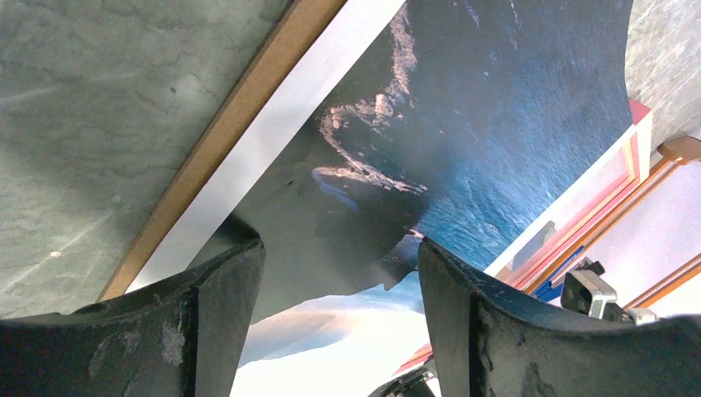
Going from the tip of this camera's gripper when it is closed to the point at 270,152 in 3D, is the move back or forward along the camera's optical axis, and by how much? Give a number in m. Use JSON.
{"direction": "back", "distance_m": 0.031}

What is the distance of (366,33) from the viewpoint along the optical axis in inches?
4.22

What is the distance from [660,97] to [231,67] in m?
0.422

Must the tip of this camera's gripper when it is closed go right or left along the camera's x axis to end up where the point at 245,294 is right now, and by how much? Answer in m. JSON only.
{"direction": "left", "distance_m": 0.033}

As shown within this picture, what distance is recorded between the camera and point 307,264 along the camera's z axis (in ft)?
0.596

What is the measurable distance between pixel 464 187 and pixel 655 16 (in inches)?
5.99

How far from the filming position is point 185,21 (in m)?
0.081

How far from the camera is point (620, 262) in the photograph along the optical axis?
0.724m

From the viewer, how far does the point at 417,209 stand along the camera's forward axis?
20.7 centimetres

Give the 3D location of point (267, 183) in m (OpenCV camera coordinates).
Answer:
(-0.029, -0.006, 0.127)

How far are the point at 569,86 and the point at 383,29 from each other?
148 mm

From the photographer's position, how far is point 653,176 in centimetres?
54.1

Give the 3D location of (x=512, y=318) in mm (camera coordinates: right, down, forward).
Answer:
(31, 22, 67)

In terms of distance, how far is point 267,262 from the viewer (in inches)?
6.34

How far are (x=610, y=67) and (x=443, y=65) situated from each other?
147 mm

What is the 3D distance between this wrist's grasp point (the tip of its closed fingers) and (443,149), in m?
0.075

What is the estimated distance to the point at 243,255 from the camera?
0.129m

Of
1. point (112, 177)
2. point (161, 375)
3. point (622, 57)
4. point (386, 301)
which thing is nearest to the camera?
point (161, 375)

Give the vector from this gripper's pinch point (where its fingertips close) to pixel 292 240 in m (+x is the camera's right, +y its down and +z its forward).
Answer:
(-0.020, 0.000, 0.011)

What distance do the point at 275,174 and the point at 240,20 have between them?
0.052 meters

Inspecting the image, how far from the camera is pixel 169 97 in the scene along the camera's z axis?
3.57 inches

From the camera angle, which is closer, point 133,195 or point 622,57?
point 133,195

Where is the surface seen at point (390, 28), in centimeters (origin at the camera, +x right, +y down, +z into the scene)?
(1.3, -5.4, 11.1)

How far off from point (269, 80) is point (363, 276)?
158mm

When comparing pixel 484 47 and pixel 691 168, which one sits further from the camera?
pixel 691 168

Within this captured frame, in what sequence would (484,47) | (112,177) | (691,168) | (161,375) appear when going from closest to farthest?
(161,375)
(112,177)
(484,47)
(691,168)

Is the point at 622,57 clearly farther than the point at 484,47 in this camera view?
Yes
